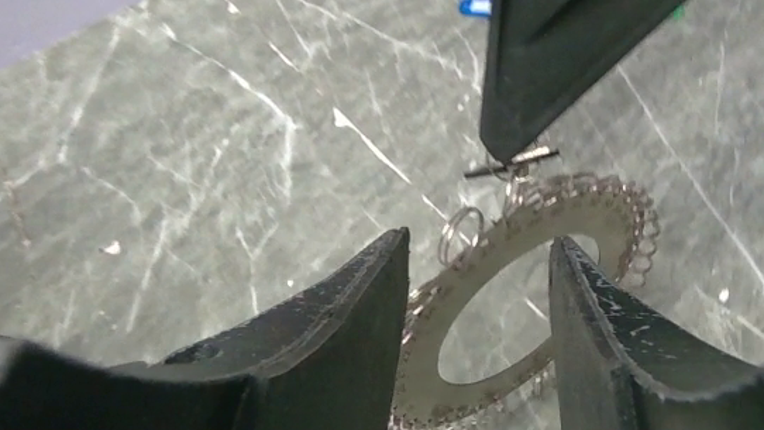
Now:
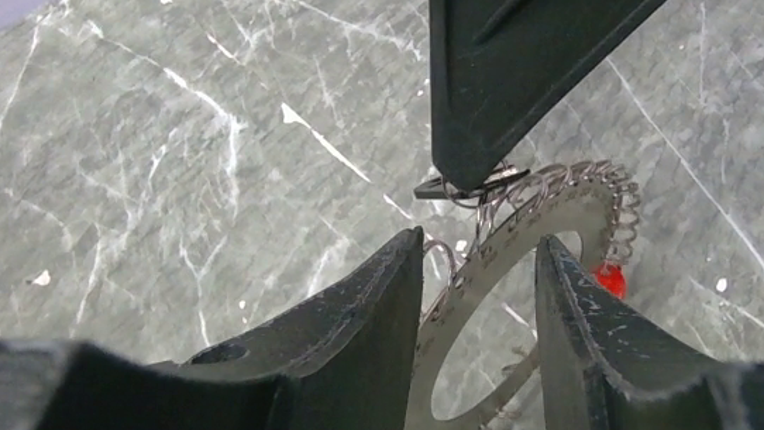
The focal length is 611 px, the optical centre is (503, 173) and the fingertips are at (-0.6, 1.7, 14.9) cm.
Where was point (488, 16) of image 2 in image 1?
[533, 22]
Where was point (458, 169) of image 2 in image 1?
[498, 141]
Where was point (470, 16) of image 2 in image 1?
[519, 20]
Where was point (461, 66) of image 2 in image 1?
[508, 61]
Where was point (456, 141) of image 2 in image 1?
[498, 119]
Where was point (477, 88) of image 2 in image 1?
[518, 78]
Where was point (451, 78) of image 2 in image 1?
[500, 69]
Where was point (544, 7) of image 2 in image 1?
[577, 20]
